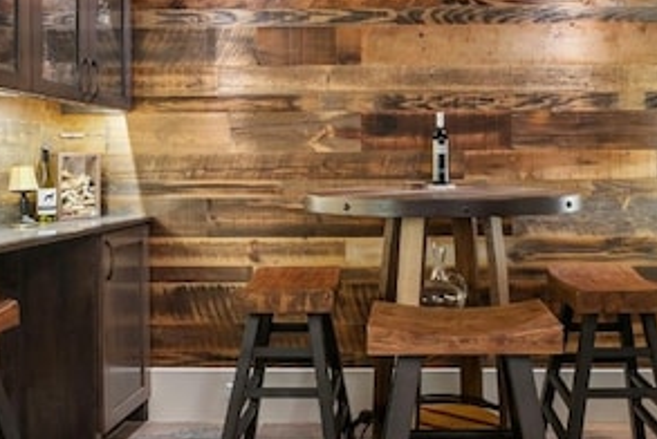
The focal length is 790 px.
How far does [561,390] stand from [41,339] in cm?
187

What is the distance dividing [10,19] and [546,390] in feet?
7.33

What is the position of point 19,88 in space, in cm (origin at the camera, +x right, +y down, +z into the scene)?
(-100, -44, 271)

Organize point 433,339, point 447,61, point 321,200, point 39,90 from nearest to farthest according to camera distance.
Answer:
point 433,339 < point 321,200 < point 39,90 < point 447,61

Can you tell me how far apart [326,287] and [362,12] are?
140 cm

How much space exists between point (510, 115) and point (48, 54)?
1847mm

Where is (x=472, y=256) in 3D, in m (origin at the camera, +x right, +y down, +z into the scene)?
(0.49, 0.12, 2.67)

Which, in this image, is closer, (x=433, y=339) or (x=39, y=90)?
(x=433, y=339)

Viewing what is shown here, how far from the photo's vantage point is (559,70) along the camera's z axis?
335cm

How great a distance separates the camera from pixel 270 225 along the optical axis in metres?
3.59

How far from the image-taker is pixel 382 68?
11.3ft

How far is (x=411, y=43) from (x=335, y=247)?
3.16 ft

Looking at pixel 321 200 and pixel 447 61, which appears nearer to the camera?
pixel 321 200

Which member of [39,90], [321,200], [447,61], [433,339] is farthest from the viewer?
[447,61]

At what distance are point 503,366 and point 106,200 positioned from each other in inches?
83.9

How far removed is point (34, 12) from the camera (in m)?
2.79

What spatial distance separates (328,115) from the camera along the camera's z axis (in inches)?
138

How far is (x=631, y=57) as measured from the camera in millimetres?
3315

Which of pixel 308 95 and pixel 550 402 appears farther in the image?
pixel 308 95

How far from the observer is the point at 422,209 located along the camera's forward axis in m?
2.23

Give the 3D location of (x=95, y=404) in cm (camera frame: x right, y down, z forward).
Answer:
(-84, 67, 307)

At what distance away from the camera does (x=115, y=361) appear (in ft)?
10.5

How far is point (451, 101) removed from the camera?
3414 millimetres
